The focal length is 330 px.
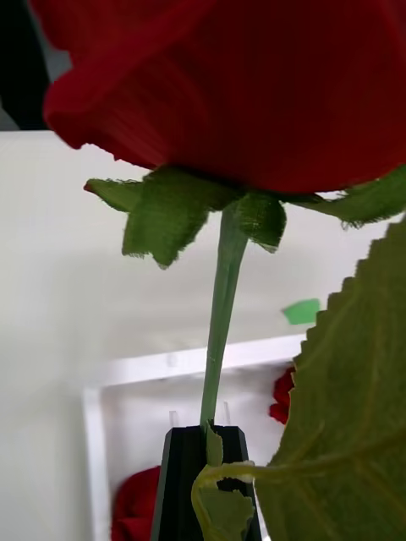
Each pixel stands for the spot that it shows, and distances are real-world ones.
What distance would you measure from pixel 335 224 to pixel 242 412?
0.222m

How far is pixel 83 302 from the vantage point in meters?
0.308

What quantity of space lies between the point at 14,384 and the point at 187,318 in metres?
0.162

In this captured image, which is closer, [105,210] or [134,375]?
[134,375]

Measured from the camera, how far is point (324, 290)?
35.1 centimetres

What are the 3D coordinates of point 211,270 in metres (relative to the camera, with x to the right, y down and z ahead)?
(0.012, -0.001, 0.334)

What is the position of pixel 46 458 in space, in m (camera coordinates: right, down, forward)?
(-0.130, 0.160, 0.280)

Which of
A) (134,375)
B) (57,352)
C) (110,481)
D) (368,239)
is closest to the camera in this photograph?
(134,375)

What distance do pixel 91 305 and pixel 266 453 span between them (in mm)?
210

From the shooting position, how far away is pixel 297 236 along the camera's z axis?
35.7 centimetres

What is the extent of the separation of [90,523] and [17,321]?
183 millimetres

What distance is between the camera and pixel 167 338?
0.315 meters

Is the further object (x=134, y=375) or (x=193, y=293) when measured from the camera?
(x=193, y=293)

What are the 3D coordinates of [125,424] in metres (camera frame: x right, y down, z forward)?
(-0.063, 0.133, 0.286)

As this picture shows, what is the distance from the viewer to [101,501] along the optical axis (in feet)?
0.810

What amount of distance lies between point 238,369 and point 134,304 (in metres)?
0.115

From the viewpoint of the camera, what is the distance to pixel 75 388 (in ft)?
0.965

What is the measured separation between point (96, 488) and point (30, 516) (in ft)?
0.251

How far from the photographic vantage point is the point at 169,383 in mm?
299

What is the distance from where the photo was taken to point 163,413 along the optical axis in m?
0.294

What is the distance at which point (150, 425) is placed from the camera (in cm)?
29.0

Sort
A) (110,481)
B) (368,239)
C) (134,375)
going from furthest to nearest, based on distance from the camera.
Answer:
(368,239)
(110,481)
(134,375)

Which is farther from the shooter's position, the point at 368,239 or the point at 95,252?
the point at 368,239
